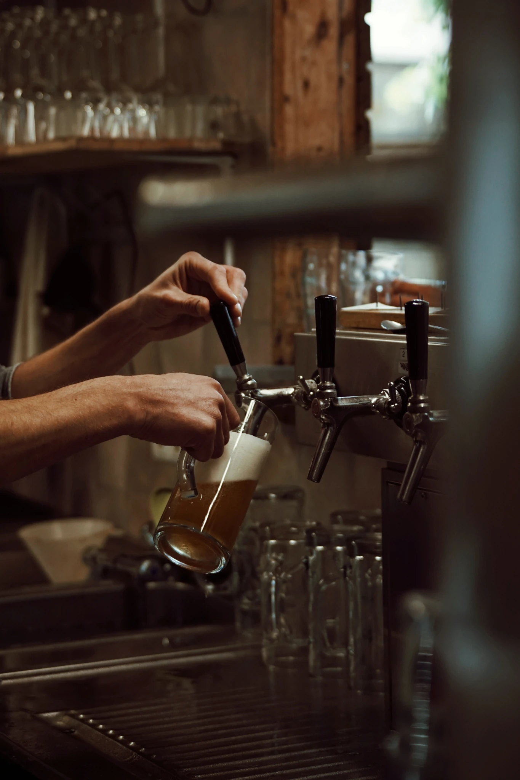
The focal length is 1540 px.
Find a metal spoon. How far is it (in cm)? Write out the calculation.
Position in the image: (403, 329)
Edges: (381, 325), (448, 329)
Size in the image = sqrt((448 - 381)^2 + (329 - 325)^2) = 67 px
True size: about 7.7 cm
Distance from the camera = focal length * true size / size in the image = 1540 * 7.7 / 67 = 177.0 cm
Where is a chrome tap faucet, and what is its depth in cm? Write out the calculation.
Position in the image: (420, 400)
Edges: (410, 503), (420, 300)
Size in the image = sqrt((420 - 410)^2 + (503 - 300)^2) = 203 px
True size: about 20.4 cm
Distance from the camera = focal length * true size / size in the image = 1540 * 20.4 / 203 = 154.8 cm
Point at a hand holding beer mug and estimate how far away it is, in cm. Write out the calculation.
Position in the image: (216, 495)
Edges: (177, 562), (266, 406)
Size in the image = sqrt((266 - 177)^2 + (562 - 406)^2) = 180 px
True size: about 18.8 cm
Distance from the camera = focal length * true size / size in the image = 1540 * 18.8 / 180 = 160.8 cm
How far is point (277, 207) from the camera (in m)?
0.76
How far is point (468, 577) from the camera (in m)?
0.75
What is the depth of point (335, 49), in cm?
238.6
